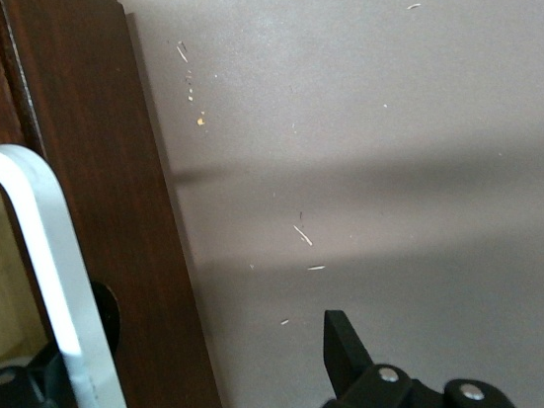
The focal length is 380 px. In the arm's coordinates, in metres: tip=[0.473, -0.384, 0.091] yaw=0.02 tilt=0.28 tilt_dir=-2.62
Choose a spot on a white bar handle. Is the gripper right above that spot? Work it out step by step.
White bar handle: pixel (46, 231)
Going straight down, the gripper lands at: (256, 235)
Offset right in the image ≈ -0.033 m
Offset up in the image ≈ 0.058 m
Image right, in the arm's axes = (cos(yaw), sin(yaw)) = (cos(0.02), sin(0.02)) = (1.000, 0.020)
Image up, in the arm's axes = (-sin(yaw), cos(yaw)) = (-0.020, 1.000)
Move = offset right · image right + offset up · image up = -0.033 · (1.000, 0.020) + 0.058 · (-0.020, 1.000) = (-0.034, 0.057) m
Goal = tip + move = (0.473, -0.384) + (-0.034, 0.057) = (0.439, -0.327) m
Length of the move = √((-0.034)² + 0.057²) = 0.066 m
Lined up (within 0.02 m)? 0.066 ≥ 0.02, so no
